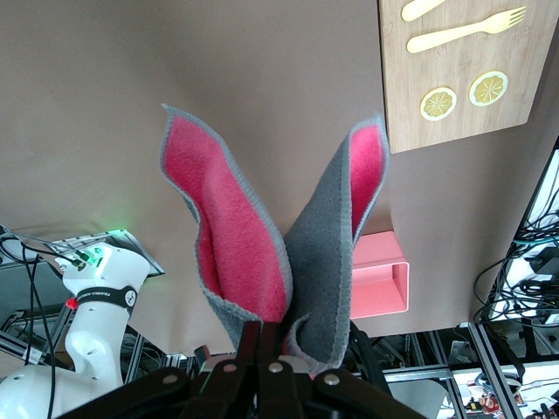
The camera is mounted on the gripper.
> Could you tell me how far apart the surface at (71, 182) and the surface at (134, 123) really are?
218 mm
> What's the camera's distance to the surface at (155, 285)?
981 mm
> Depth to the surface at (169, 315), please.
1128 mm
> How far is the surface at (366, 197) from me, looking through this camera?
182 mm
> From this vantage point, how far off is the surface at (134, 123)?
592 mm
